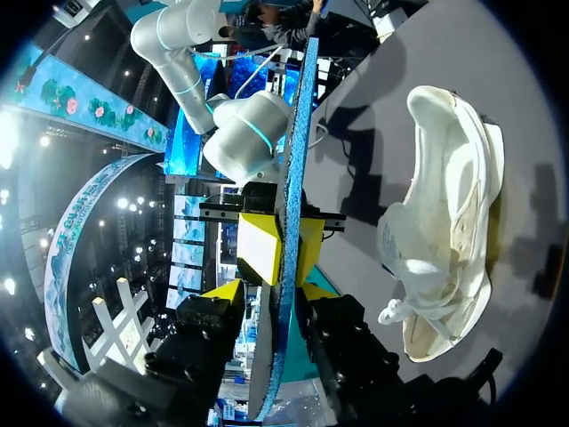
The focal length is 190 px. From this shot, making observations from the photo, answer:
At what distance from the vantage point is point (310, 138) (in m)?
0.76

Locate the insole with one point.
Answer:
(298, 133)

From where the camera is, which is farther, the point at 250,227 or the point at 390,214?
the point at 390,214

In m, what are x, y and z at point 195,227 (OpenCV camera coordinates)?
(-2.830, 0.494, 5.992)

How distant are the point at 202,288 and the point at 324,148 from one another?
6.94 metres

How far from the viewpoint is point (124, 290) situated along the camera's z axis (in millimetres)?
3674

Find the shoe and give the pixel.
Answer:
(444,231)

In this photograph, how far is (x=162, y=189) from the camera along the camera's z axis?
572.6cm

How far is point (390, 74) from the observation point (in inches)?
9.72

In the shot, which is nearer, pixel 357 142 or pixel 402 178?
pixel 402 178

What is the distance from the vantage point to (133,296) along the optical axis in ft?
14.16

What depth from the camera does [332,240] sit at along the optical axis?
51.7cm

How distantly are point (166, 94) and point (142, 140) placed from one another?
6.892 ft

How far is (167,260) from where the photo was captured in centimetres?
593.5

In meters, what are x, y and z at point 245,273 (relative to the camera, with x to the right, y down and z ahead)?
(-0.035, 0.066, 0.194)

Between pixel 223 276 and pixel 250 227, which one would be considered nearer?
pixel 250 227

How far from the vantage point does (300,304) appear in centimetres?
8.6

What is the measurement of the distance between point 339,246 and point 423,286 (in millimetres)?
386

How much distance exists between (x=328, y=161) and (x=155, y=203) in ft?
21.48
